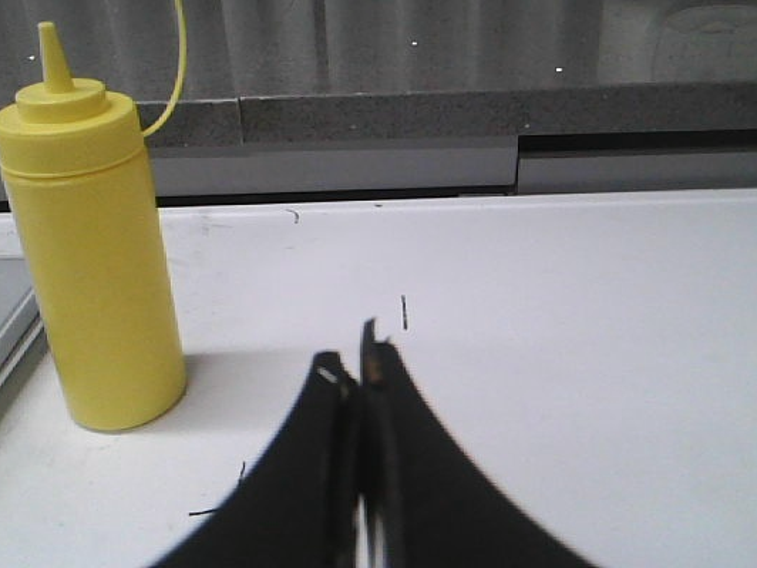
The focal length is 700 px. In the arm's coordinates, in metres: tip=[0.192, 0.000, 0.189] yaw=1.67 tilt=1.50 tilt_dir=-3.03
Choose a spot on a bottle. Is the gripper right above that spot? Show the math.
Bottle: at (71, 148)
Where the gripper would land: below the image
Gap right in the image ≈ -0.121 m
Gap up in the image ≈ 0.188 m
Image right, in the arm's axes = (cos(yaw), sin(yaw)) = (cos(1.67), sin(1.67)) = (-0.099, 0.995)
Image up, in the arm's axes = (-sin(yaw), cos(yaw)) = (-0.995, -0.099)
Move = gap right × image right + gap up × image up = -0.121 × (-0.099, 0.995) + 0.188 × (-0.995, -0.099) = (-0.175, -0.139) m
New position = tip + move = (0.192, 0.000) + (-0.175, -0.139) = (0.017, -0.139) m
Length of the move = √((-0.175)² + (-0.139)²) = 0.223 m
Lined up (within 0.02 m)? 0.223 ≥ 0.02, so no
